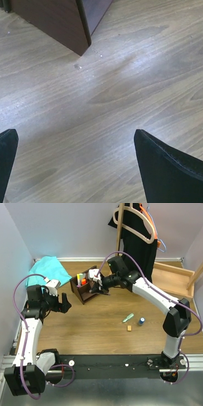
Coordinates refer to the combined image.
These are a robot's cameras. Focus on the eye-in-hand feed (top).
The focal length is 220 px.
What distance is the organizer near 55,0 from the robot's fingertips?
6.1 in
